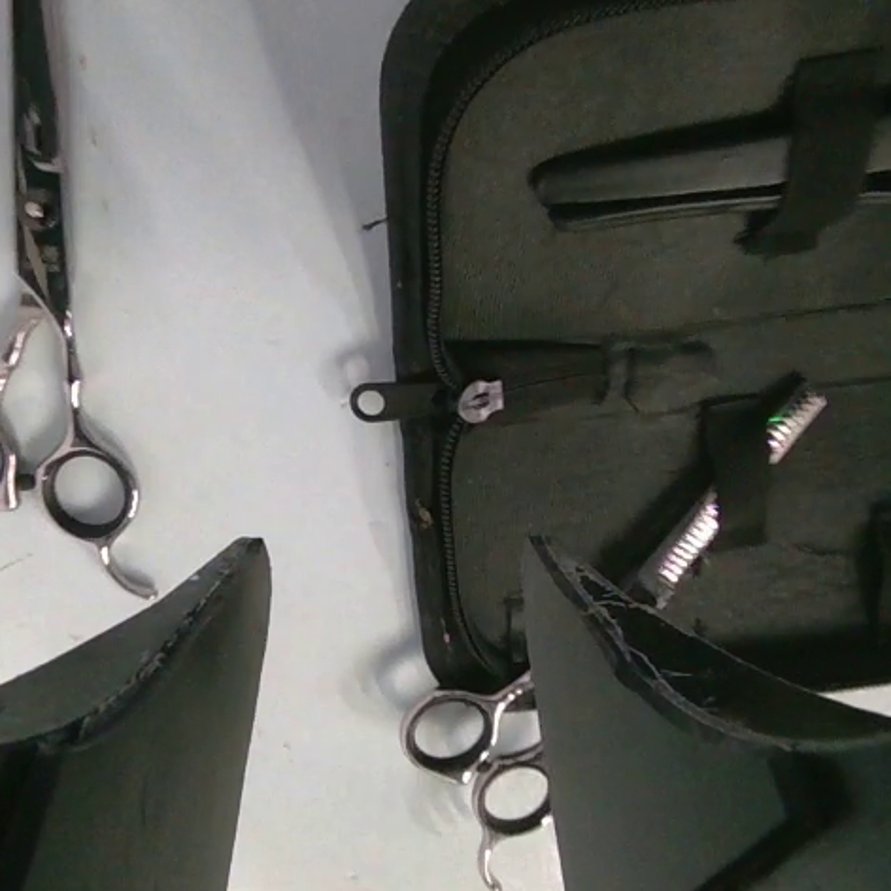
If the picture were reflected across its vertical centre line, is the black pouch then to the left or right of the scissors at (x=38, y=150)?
Left.
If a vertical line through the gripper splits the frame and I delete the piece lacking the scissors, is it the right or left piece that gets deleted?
Right.
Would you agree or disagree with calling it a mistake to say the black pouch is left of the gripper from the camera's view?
Agree.
